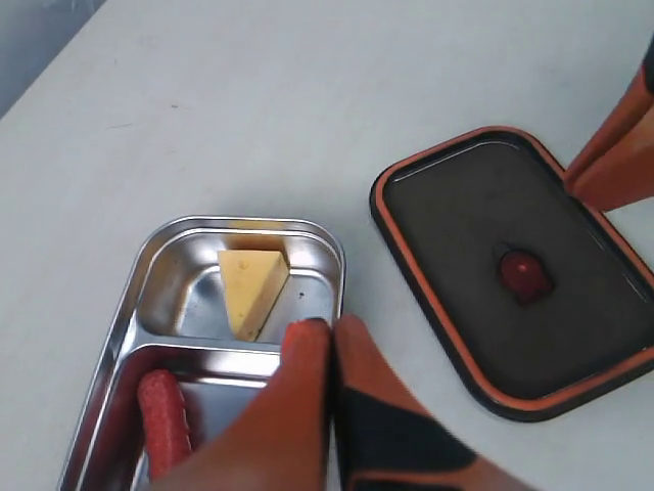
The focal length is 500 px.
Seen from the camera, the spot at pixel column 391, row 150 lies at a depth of 17.6 in.
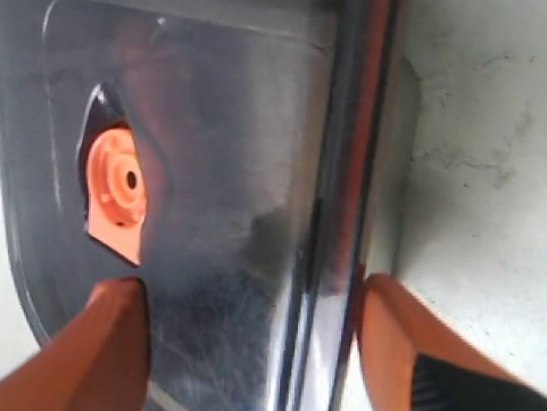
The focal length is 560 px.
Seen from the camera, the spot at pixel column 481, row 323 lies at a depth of 7.3 in.
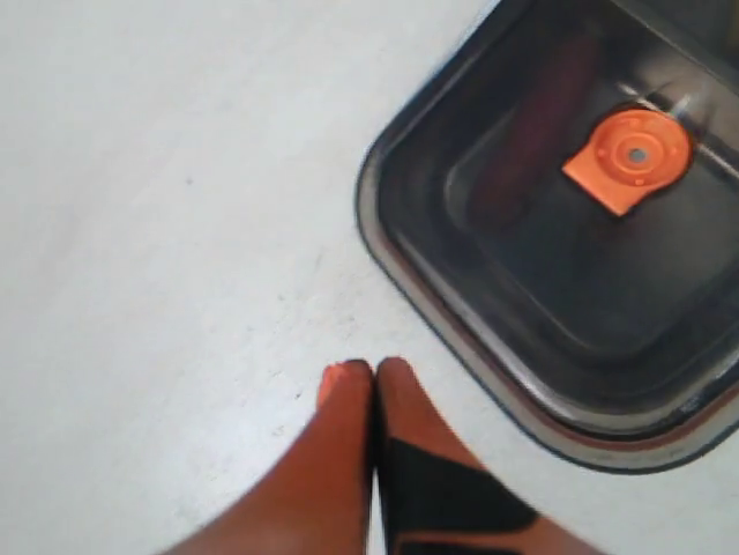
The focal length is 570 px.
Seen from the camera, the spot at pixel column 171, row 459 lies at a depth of 13.6 in.
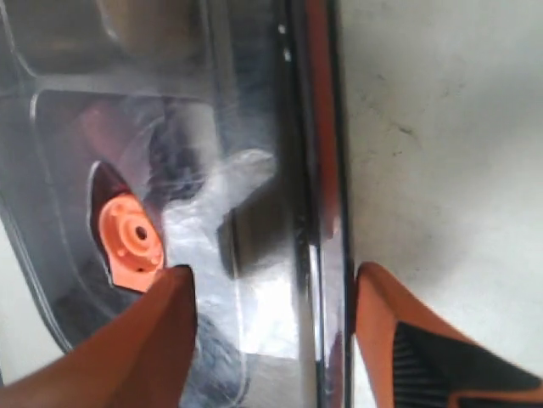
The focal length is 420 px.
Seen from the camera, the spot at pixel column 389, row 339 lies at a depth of 3.6 in.
